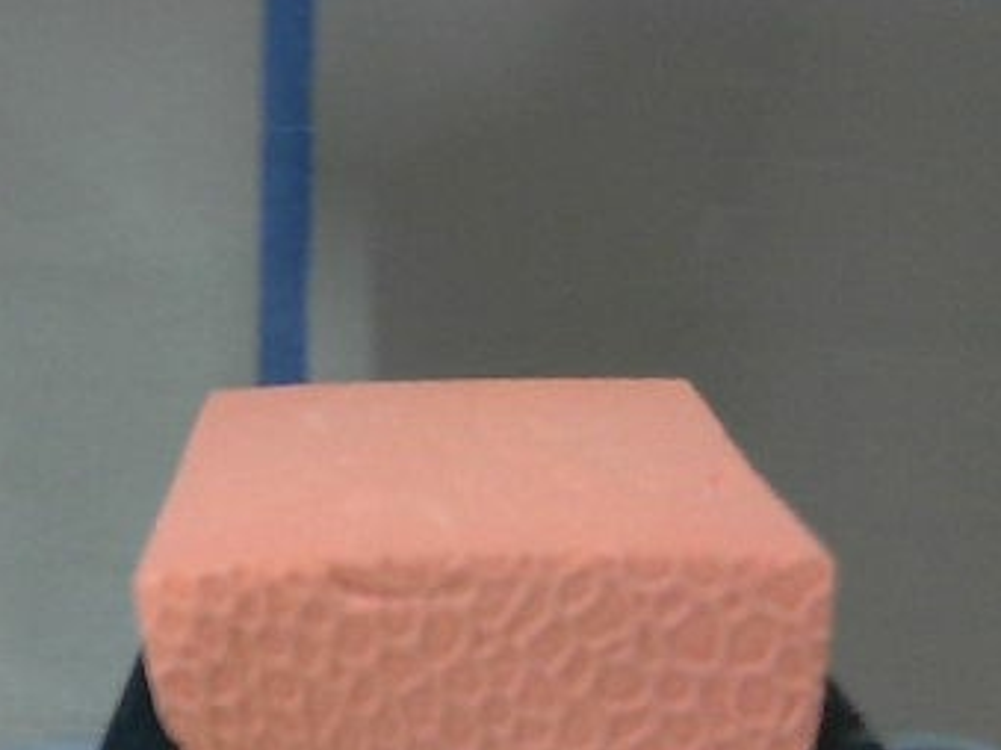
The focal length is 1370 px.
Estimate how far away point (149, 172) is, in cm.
25.6
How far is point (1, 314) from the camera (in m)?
0.259
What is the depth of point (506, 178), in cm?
25.1
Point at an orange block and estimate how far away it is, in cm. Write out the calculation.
Location: (485, 639)
Opposite edges: (160, 708), (819, 708)
Size in pixels = 819 − 160 = 659 px
True size ≈ 5.7 cm
Depth = focal length × true size / size in pixels = 1370 × 5.7 / 659 = 11.8 cm
